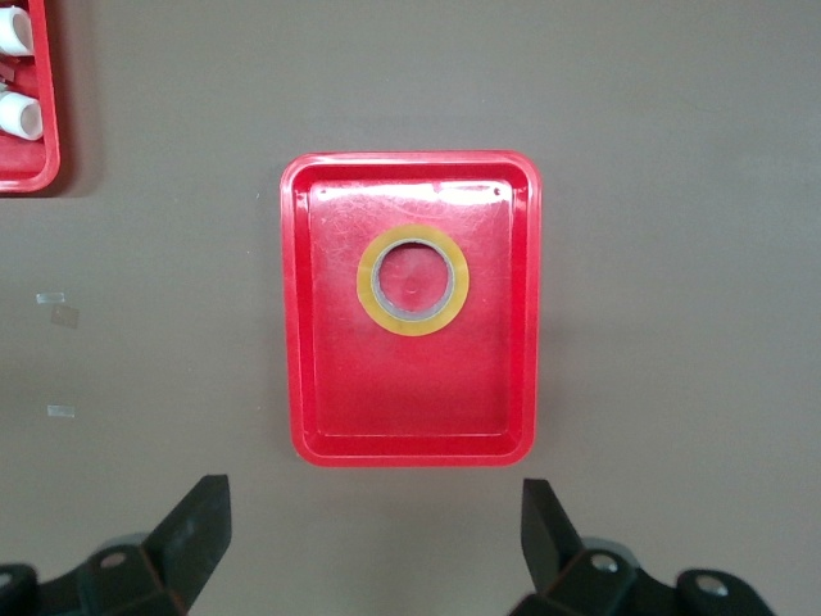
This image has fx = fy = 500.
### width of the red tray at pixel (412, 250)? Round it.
10 inches

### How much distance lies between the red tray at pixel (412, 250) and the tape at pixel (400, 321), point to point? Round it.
3 inches

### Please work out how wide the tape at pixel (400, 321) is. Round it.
4 inches

